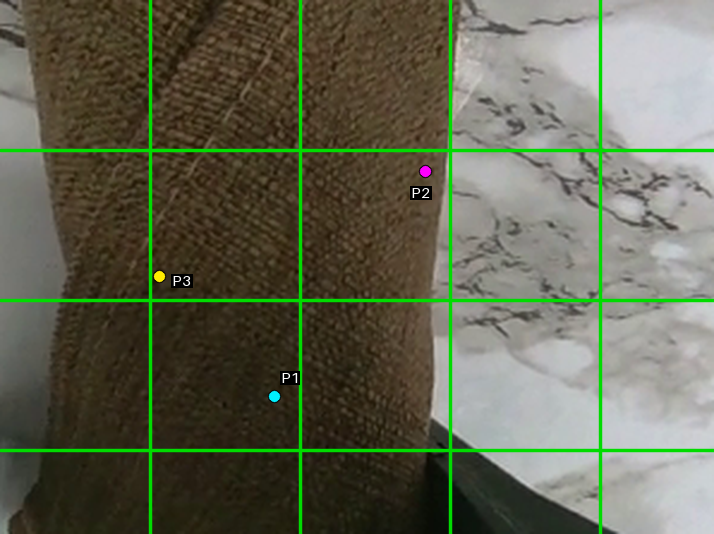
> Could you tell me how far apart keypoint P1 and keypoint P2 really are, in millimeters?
Best guess: 31 millimeters.
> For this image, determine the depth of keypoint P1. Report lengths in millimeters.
Roughly 106 millimeters.
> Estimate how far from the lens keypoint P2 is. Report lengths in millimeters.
It's about 111 millimeters away.
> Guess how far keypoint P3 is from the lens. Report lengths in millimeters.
102 millimeters, roughly.
